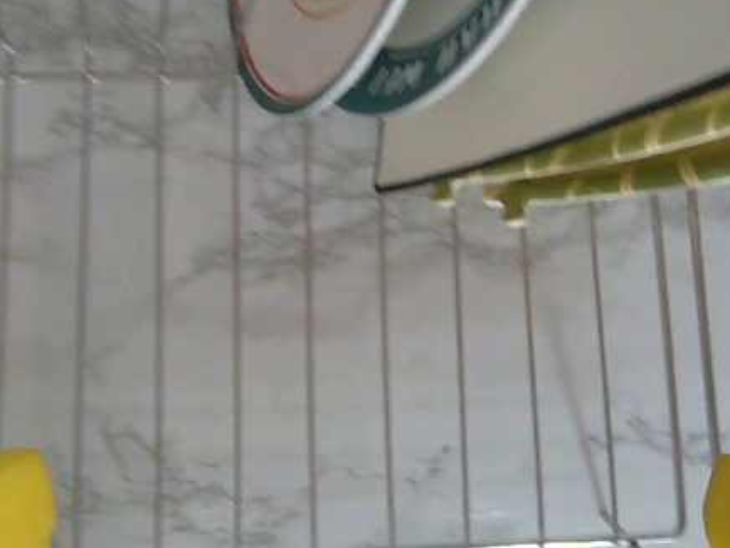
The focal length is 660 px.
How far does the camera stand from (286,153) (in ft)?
0.978

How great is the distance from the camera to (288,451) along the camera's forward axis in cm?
28.9

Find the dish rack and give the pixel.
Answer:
[342, 377]

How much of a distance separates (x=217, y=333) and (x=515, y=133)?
0.513 feet

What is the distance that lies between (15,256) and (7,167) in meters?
0.040

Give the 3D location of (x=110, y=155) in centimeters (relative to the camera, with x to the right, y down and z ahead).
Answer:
(-11.4, -5.3, 29.3)

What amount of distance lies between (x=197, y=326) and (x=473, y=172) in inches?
5.52

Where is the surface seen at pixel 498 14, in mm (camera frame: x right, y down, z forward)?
(37, -71, 177)

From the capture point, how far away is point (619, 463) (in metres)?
0.298

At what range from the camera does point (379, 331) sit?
295 millimetres

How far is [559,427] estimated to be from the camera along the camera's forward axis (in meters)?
0.297

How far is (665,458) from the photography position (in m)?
0.299

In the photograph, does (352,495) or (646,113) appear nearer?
(646,113)

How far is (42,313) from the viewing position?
0.940 feet

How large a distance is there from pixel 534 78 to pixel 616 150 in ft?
0.117

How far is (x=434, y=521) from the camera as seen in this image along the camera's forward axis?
0.954 feet

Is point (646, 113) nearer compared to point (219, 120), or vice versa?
point (646, 113)

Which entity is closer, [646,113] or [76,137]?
[646,113]
